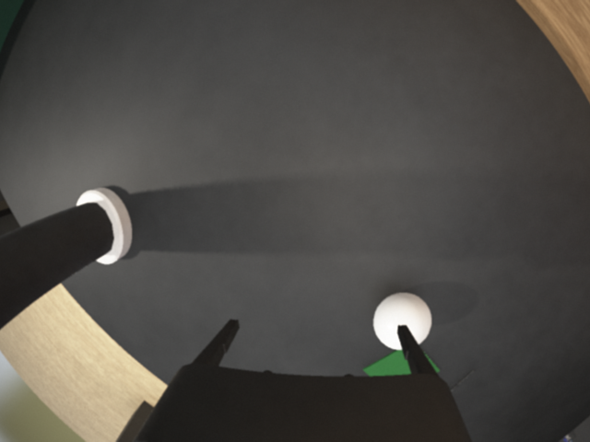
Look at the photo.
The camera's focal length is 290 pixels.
Distance of the point at (507, 302) from the lens? (Unit: inches) Leave out the unit.

10.1

Distance of the ball near (402, 314) from the lens? (Unit: inches) Leave out the unit.

9.0

Distance of the point at (55, 216) from the lens? (Unit: inches) Leave out the unit.

8.4

Distance of the point at (173, 167) from the lens? (Unit: inches) Leave out the unit.

10.7

Distance of the point at (457, 88) from the lens? (Unit: inches) Leave out the unit.

8.3

Distance of the point at (422, 251) from the lens? (Unit: inches) Leave out the unit.

10.1

